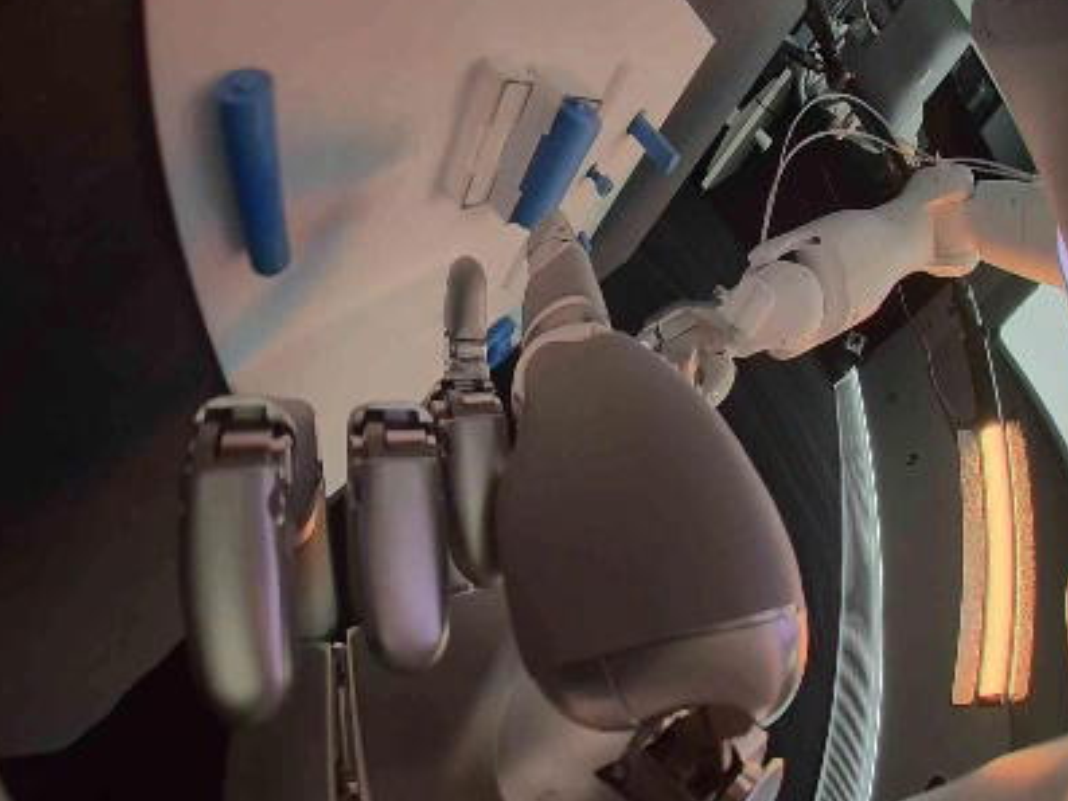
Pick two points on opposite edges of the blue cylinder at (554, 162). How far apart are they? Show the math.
Real size: about 5.9 cm
Edges: (521, 223), (587, 106)
Size in the image = sqrt((587 - 521)^2 + (223 - 106)^2) = 134 px
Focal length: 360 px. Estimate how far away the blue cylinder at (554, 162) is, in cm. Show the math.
Distance = focal length * real size / size in the image = 360 * 5.9 / 134 = 15.9 cm
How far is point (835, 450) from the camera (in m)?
2.106
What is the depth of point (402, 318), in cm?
21.1
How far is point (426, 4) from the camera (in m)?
0.086
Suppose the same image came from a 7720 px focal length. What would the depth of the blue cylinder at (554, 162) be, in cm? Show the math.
Distance = focal length * real size / size in the image = 7720 * 5.9 / 134 = 339.9 cm
